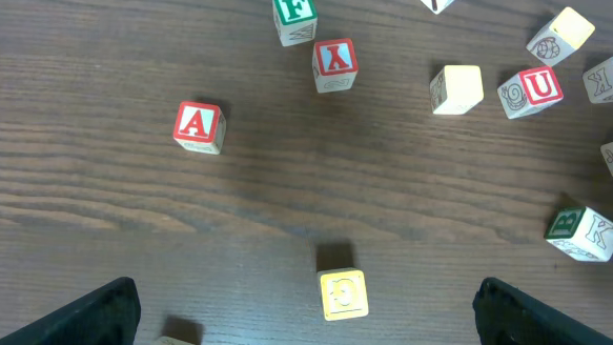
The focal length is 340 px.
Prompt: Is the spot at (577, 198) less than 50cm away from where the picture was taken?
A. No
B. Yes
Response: B.

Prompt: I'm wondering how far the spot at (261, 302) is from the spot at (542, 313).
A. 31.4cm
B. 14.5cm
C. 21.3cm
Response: C.

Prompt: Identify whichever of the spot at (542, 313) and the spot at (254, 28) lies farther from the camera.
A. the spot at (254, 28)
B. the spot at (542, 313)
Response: A.

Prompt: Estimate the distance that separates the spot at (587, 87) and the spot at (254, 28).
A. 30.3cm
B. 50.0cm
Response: A.

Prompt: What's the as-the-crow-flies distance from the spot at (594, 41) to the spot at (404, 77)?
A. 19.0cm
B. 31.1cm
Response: A.

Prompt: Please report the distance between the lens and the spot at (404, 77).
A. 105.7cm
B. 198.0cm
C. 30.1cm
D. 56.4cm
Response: C.

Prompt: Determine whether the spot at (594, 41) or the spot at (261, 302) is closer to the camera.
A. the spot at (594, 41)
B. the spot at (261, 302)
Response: B.

